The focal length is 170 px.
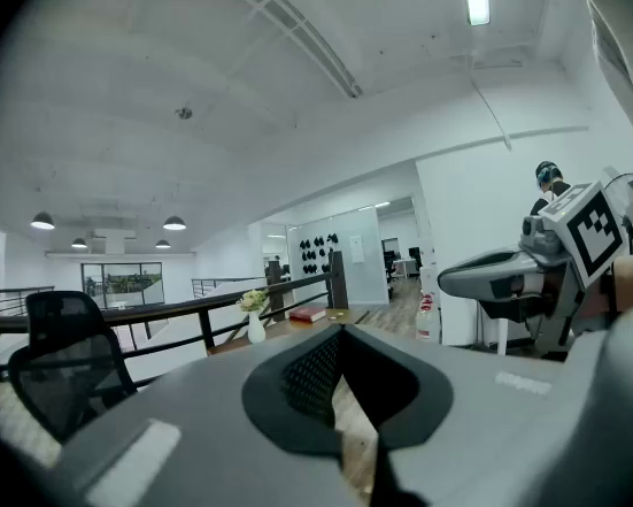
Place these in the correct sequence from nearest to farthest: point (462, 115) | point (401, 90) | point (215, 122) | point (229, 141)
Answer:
point (462, 115)
point (401, 90)
point (215, 122)
point (229, 141)

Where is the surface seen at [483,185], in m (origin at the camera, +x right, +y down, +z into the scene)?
(1.591, -0.647, 1.150)

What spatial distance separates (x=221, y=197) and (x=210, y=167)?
81.6 cm

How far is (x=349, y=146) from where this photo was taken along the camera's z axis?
78.04 inches

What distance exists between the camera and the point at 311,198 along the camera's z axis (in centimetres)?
259.9

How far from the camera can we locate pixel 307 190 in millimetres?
2451

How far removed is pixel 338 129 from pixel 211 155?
2744 millimetres

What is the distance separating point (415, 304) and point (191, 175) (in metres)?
5.947

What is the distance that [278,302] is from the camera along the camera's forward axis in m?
3.137

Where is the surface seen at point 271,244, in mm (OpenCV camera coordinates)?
(-1264, -253, 4858)

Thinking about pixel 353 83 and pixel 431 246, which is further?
pixel 431 246

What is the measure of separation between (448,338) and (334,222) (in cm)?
363.3

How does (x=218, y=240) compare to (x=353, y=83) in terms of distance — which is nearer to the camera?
(x=353, y=83)

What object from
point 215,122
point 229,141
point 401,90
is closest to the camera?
point 401,90

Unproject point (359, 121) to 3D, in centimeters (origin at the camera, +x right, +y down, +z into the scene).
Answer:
(51.9, -174.3, 187.6)

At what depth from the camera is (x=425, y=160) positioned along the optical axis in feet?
4.871

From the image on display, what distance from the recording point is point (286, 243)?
507.6 cm

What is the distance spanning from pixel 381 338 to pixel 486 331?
1.988m

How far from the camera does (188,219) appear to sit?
16.334ft

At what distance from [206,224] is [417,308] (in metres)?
5.817

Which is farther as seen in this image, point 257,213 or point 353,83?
point 257,213

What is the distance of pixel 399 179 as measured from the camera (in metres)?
3.413

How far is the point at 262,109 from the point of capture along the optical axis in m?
2.179
